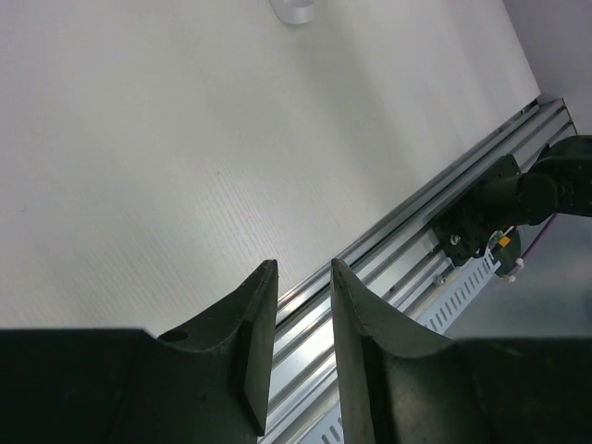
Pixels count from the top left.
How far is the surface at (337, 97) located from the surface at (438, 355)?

My estimate is 15.2 in.

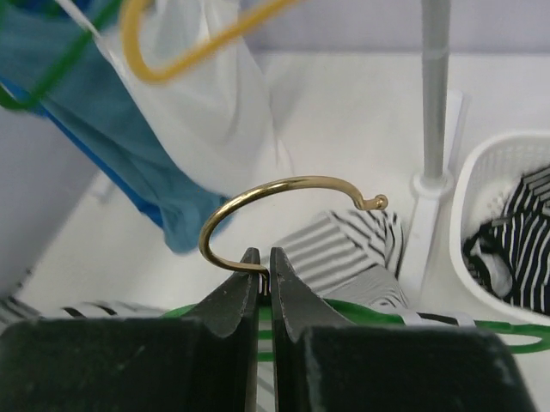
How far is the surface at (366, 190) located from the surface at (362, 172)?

My estimate is 1.5 in.

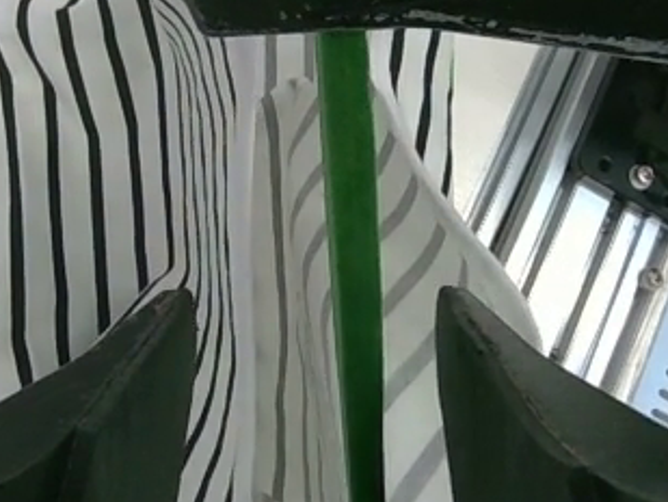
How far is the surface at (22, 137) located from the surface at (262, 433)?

My estimate is 6.6 in.

